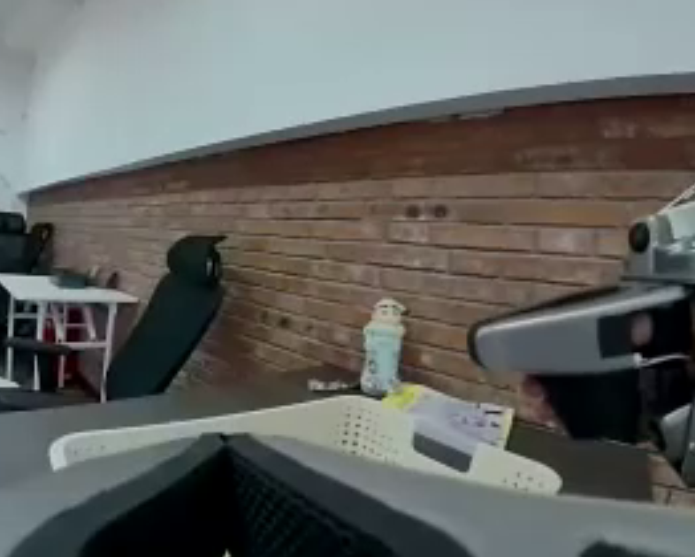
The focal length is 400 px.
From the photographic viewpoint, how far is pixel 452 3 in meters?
0.845

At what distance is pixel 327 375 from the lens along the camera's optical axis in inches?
42.20

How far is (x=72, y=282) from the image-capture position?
5.757 ft

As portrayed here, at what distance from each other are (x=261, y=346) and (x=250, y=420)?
967 mm

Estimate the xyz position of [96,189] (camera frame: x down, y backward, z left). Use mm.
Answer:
(-578, -2215, 1607)

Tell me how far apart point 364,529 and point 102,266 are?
2315 millimetres

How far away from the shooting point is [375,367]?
95.4 centimetres

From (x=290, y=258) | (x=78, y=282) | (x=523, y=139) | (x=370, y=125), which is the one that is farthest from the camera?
(x=78, y=282)

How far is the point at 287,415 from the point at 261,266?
38.25 inches

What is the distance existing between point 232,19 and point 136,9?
41.65 inches

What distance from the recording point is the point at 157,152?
5.014 ft

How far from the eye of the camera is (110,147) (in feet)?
6.043

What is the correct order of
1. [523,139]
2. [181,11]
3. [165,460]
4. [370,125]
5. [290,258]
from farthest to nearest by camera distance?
[181,11]
[290,258]
[370,125]
[523,139]
[165,460]

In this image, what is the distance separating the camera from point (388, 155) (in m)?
1.093

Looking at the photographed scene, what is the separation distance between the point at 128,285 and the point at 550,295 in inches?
73.80

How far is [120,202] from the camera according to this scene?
78.36 inches

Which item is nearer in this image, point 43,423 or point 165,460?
point 165,460

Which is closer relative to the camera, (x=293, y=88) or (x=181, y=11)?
(x=293, y=88)

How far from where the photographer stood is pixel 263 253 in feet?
4.407

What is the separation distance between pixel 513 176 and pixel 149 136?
1.472 meters

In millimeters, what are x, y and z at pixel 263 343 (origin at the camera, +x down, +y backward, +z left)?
(222, -1331, 272)

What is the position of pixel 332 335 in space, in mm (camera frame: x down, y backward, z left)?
(165, -1181, 39)
